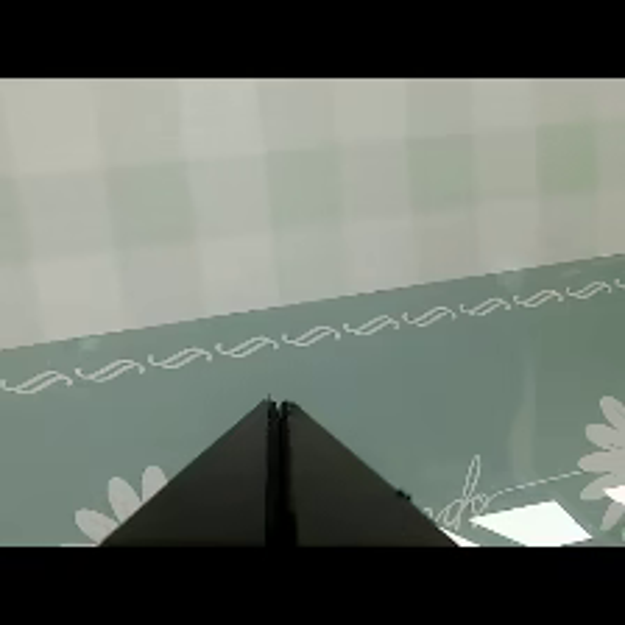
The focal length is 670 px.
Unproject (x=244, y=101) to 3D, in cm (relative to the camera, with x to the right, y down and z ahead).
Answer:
(-2.3, -11.0, 33.2)

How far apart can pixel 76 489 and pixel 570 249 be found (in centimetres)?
30.8

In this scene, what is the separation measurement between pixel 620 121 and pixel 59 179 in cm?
31.6

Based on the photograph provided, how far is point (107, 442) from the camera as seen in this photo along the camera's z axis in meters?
0.34

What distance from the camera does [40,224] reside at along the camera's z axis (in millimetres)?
315

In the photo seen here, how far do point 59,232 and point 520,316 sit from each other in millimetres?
259

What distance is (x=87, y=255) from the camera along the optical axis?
0.32 m

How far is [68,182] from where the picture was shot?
31.6cm

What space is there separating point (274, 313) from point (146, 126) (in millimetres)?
113

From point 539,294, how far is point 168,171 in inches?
8.87

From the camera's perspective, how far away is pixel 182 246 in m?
0.34

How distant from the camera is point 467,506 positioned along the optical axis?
0.40 m

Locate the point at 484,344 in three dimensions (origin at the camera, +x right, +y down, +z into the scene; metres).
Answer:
(0.112, 0.012, 0.391)

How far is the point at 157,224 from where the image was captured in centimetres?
33.0

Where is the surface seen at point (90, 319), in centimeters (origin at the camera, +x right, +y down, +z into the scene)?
(-9.8, -0.2, 32.8)

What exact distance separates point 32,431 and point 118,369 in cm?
5.1

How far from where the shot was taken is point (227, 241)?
34.1cm

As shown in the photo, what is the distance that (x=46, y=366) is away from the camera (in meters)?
0.33
